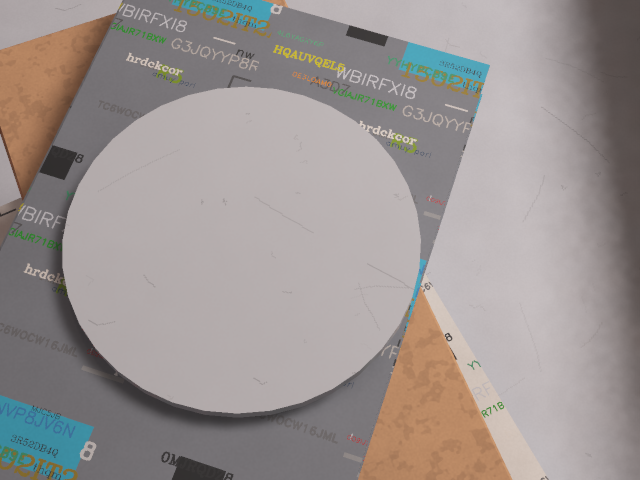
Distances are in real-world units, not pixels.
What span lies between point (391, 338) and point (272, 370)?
0.034 metres

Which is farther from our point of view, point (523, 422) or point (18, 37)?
point (18, 37)

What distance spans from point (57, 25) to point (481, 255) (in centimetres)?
21.5

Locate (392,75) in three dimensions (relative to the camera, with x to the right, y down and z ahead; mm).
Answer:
(22, -51, 354)

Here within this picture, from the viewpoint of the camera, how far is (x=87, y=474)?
30.2 centimetres

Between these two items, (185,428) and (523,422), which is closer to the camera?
(185,428)

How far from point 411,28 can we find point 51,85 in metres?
0.197

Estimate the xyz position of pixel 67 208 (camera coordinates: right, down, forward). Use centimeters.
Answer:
(-7.3, -0.9, 33.4)

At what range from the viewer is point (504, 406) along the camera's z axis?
428 millimetres

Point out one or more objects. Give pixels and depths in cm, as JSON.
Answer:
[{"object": "coaster", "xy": [241, 251], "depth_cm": 32.4}]

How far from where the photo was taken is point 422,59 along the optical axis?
35.6 cm

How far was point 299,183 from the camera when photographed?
0.334 m

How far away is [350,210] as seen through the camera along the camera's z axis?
330 mm

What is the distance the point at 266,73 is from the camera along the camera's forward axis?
35.4cm

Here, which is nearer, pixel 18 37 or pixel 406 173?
pixel 406 173

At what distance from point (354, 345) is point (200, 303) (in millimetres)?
44

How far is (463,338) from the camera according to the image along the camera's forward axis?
0.439 m

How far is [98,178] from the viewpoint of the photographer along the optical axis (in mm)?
334
